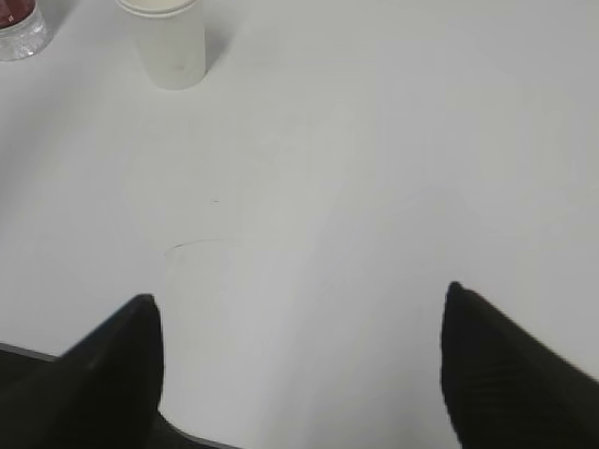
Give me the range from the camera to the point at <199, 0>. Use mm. 427 millimeters
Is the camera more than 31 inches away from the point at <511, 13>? no
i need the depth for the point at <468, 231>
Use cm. 40.4 centimeters
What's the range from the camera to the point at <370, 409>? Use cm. 32.9 centimeters
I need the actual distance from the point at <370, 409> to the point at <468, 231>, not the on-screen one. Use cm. 15.6 centimeters
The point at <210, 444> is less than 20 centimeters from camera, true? no
